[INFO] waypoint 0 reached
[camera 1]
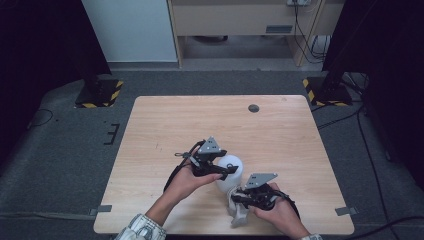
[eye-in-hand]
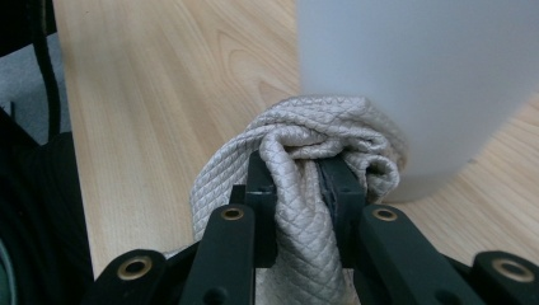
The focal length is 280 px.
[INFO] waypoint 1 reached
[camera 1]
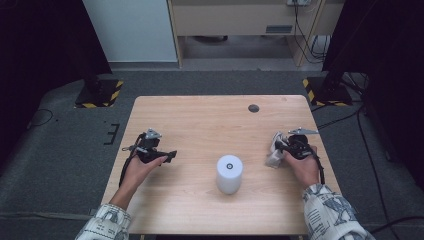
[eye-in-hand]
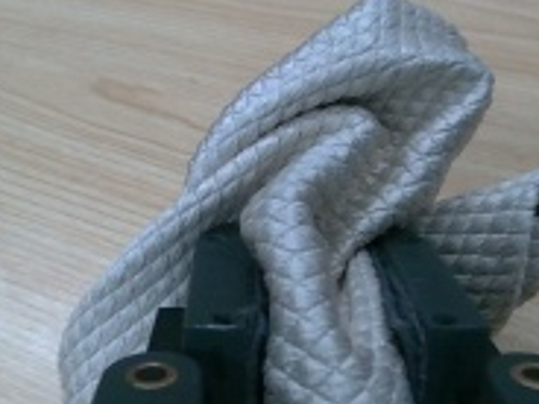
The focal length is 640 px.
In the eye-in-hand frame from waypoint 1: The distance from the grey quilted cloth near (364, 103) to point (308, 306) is 3.2 cm.
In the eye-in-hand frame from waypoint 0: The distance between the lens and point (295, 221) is 7.4 cm.
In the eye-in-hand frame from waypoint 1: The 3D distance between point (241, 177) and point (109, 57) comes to 11.8 cm.
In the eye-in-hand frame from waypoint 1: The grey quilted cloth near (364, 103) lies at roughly 9.5 cm from the camera.
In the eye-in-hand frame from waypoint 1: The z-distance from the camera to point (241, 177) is 9.4 cm.
